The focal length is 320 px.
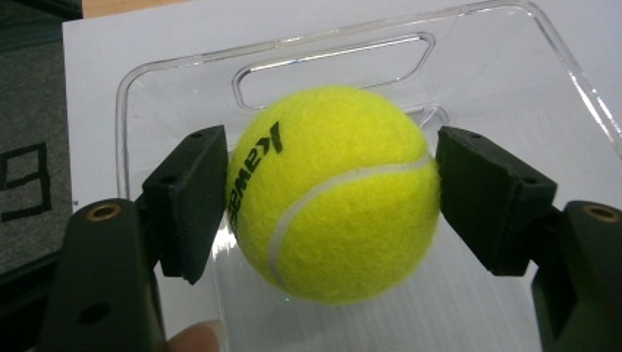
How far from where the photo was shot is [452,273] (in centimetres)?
16.1

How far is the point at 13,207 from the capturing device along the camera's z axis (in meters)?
0.838

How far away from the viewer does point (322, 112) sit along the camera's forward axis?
0.241 feet

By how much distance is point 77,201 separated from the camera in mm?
170

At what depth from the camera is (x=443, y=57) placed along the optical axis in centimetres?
20.6

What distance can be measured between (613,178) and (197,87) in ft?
0.755

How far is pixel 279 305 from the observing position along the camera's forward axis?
153mm

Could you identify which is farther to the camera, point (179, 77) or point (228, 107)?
point (228, 107)

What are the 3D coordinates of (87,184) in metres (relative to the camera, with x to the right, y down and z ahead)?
(-0.123, 0.004, 0.173)

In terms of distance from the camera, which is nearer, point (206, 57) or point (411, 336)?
point (206, 57)

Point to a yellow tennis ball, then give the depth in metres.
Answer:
[333,195], 0.066 metres

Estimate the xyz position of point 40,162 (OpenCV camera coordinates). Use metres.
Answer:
(-0.751, -0.040, 0.876)

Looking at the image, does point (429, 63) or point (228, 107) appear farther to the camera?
point (429, 63)

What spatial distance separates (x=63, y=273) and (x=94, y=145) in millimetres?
152

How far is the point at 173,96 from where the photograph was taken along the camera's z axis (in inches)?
4.96

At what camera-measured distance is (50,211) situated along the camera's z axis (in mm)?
838

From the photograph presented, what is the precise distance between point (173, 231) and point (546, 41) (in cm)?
14.4

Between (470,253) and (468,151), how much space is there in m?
0.097
